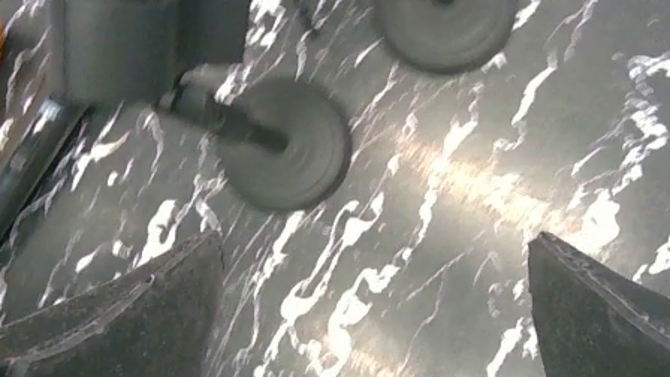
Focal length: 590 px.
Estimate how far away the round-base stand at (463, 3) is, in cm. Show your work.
Physical size ~ 10.9 cm
Edges: (376, 9), (516, 0)
Apparent size = sqrt((516 - 376)**2 + (9 - 0)**2) = 140 px
Distance from the camera = focal length * physical size / apparent size = 590 * 10.9 / 140 = 45.9 cm
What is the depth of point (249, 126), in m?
0.368
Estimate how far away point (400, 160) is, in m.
0.465
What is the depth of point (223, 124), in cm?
33.7
